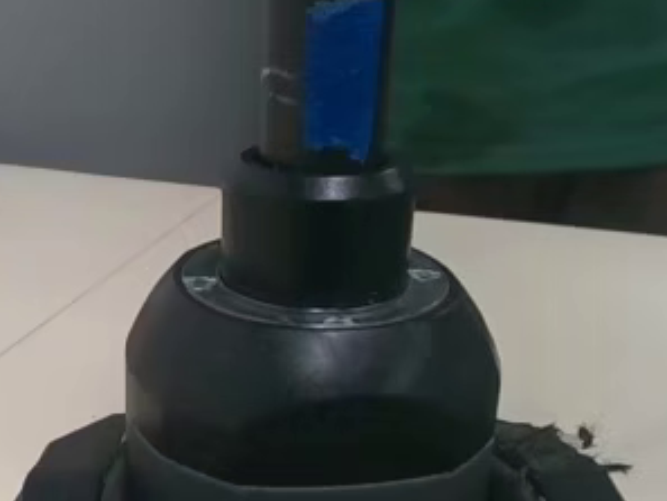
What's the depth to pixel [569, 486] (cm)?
7.7 cm

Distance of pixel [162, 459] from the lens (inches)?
2.8 in

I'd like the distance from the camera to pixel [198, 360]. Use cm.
7.1 cm

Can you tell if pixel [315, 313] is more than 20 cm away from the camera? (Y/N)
N

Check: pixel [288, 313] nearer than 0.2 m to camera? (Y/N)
Y

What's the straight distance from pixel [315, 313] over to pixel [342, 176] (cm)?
1.1 cm

